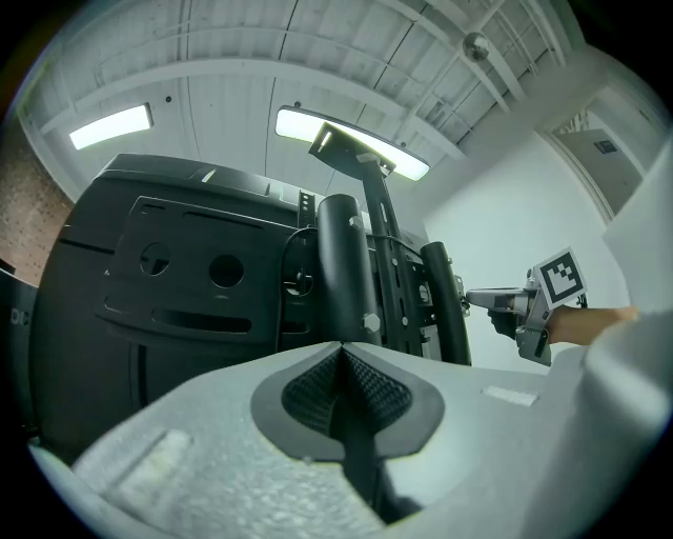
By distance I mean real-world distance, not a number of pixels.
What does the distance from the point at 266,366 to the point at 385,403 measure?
2.52 inches

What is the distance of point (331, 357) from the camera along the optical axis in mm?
93

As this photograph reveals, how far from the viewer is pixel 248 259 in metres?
0.134

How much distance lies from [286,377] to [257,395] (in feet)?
0.054

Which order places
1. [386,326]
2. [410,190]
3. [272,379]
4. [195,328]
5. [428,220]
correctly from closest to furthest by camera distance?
1. [272,379]
2. [195,328]
3. [386,326]
4. [428,220]
5. [410,190]

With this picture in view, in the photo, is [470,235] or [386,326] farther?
[470,235]

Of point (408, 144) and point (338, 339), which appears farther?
point (408, 144)

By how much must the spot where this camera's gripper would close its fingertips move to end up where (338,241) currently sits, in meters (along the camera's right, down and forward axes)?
(-0.008, -0.075, 0.029)

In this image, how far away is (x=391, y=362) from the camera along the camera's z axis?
7.4cm

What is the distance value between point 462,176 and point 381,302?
174.8cm

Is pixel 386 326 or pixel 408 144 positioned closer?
pixel 386 326

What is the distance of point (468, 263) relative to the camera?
1.144 metres

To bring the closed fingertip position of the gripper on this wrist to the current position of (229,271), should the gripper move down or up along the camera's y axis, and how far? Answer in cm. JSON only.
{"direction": "up", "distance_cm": 4.9}

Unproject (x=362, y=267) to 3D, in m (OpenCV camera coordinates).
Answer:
(0.020, 0.001, 0.135)

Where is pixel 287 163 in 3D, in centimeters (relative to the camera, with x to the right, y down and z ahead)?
(-51.3, -103.8, 140.1)

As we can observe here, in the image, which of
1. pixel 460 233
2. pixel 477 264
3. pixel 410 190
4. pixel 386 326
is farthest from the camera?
pixel 410 190

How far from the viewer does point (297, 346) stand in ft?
0.423

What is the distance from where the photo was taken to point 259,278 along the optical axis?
0.436ft

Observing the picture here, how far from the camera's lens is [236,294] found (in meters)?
0.118

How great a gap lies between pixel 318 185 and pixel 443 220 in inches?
55.40

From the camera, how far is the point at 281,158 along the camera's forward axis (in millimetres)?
1339

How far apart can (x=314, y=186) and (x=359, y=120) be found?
86.0 cm

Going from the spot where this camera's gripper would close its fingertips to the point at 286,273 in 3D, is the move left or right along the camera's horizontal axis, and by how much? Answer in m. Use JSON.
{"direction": "left", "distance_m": 0.058}

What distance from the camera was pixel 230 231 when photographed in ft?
0.436

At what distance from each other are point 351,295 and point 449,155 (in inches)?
78.19

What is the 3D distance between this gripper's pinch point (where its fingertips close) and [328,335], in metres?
0.017

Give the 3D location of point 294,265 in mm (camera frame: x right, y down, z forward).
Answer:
(-44, -1, 156)
